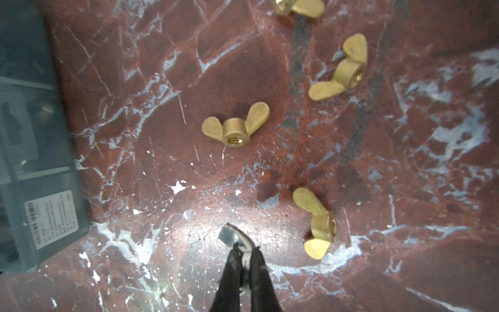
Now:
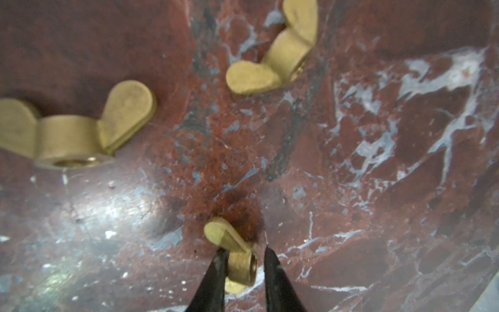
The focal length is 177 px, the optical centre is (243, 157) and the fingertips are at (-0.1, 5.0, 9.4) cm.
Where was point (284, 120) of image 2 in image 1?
[352, 115]
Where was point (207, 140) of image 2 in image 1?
[297, 132]
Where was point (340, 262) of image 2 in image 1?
[443, 266]
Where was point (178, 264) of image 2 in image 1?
[274, 224]
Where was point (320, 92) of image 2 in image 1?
[381, 92]
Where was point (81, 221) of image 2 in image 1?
[226, 182]
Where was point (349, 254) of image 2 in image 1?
[455, 257]
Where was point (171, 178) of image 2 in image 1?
[274, 157]
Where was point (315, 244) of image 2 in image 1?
[402, 232]
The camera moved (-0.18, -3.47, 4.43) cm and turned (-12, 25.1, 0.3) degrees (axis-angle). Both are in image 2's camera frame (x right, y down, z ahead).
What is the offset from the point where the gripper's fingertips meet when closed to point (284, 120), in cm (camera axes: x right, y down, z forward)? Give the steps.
In image 1: (352, 115)
Lens distortion: small
Corrected for the turn = (352, 115) rotated by (12, -25.1, -0.3) degrees = (267, 82)
Shift in y = 82 - 120 = -38 px
Pixels from centre = 82 - 157 = -75 px
Depth = (focal length * move down - pixels from centre * move ahead) / shift = (177 * (-3.47) - (-75) * 4.43) / (-38) = (-614.19 - (-332.25)) / (-38) = -281.94 / (-38) = 7.4 cm
Right of the camera ≈ 1.8 cm
Down from the camera ≈ -1.4 cm
From the fingertips = (right, down, depth) - fingertips = (1.8, -1.4, 7.4) - (-0.1, 5.0, 9.4) = (1.9, -6.4, -2.0) cm
Between the fingers? no
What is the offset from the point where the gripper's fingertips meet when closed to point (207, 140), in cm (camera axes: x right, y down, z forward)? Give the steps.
In image 1: (297, 132)
Lens distortion: small
Corrected for the turn = (297, 132) rotated by (12, -25.1, -0.3) degrees = (218, 93)
Shift in y = 93 - 140 = -47 px
Pixels from centre = 93 - 157 = -64 px
Depth = (focal length * move down - pixels from centre * move ahead) / shift = (177 * (-3.47) - (-64) * 4.43) / (-47) = (-614.19 - (-283.52)) / (-47) = -330.67 / (-47) = 7.0 cm
Right of the camera = (x - centre x) * depth / focal length = (207 - 243) * 7.0 / 177 = -1.4 cm
Down from the camera = (y - centre y) * depth / focal length = (140 - 157) * 7.0 / 177 = -0.7 cm
From the fingertips = (right, down, depth) - fingertips = (-1.4, -0.7, 7.0) - (-0.1, 5.0, 9.4) = (-1.3, -5.7, -2.4) cm
Between the fingers? no
